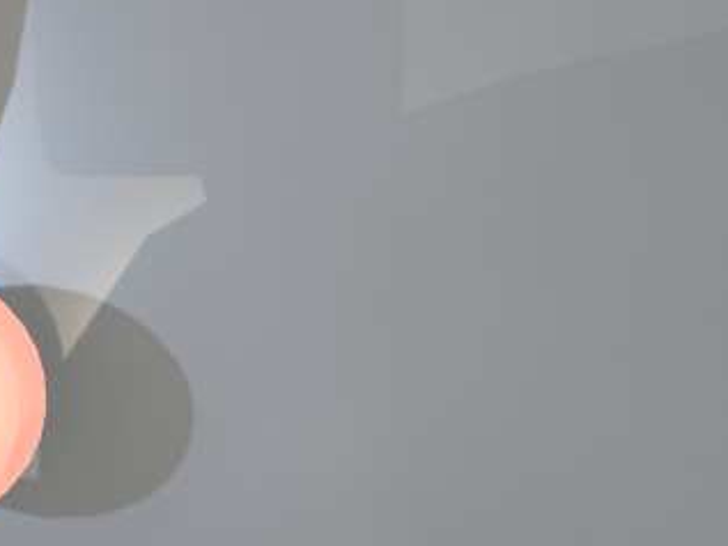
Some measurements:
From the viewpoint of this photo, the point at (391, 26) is 14.7 cm away.
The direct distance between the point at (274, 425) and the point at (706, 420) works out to 8.2 cm.
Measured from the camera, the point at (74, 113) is 13.5 cm away.
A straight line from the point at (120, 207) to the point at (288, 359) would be 4.2 cm long.
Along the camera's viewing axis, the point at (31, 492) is 13.3 cm out.
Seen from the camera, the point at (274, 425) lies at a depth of 14.2 cm.
